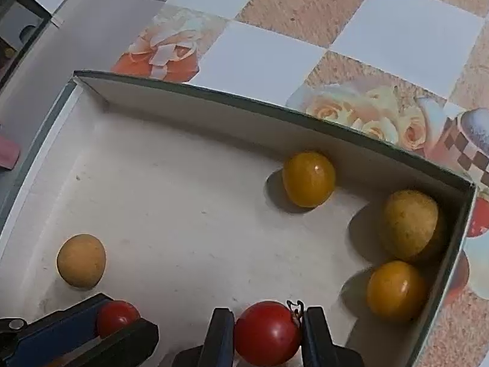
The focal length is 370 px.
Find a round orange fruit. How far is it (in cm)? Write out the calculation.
Position in the image: (396, 287)
Edge pixels: (383, 318), (410, 264)
Size in the image = √((410 − 383)² + (318 − 264)²) = 60 px
Physical size ≈ 2.1 cm
Distance = focal length × physical size / size in the image = 370 × 2.1 / 60 = 12.9 cm
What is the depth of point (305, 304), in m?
0.146
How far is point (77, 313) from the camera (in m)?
0.140
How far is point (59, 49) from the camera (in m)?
1.198
